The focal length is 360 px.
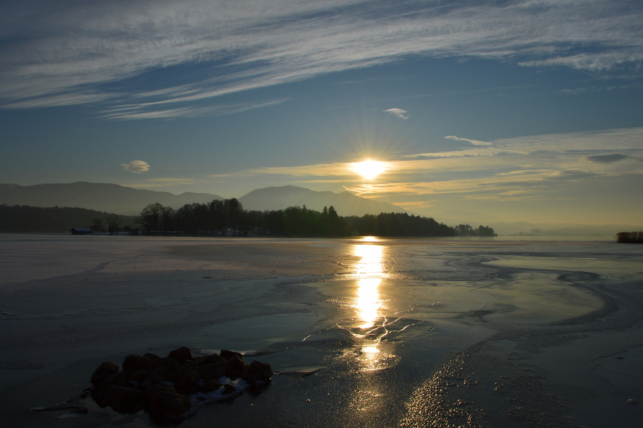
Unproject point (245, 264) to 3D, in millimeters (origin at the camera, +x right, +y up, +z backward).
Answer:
(-3759, -2483, -17922)

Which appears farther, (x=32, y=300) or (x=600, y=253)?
(x=600, y=253)

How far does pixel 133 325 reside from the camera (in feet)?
22.6

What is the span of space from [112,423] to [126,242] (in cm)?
4437

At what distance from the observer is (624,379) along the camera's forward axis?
4637 mm

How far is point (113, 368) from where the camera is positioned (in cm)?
456

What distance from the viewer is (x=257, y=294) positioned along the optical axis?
1027 centimetres

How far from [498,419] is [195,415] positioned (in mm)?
3122

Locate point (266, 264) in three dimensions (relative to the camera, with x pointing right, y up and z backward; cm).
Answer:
(-274, -252, -1816)

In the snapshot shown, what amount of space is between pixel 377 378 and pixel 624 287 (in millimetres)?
11168

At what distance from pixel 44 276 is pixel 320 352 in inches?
449

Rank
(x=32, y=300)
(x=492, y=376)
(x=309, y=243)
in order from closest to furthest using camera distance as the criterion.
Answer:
(x=492, y=376), (x=32, y=300), (x=309, y=243)

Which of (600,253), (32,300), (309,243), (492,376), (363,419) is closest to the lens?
(363,419)

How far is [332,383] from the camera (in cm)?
452

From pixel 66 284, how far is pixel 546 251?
32.2m

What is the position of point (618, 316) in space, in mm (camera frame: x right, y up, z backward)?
(6366, -2191, -7801)

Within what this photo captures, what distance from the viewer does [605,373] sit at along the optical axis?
4.82 metres

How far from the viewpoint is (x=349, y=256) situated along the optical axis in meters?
25.4

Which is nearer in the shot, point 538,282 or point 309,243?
point 538,282

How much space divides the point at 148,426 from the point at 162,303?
556 cm

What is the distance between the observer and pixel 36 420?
12.0 feet

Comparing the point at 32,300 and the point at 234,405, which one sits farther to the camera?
the point at 32,300

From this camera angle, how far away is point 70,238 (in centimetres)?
6088
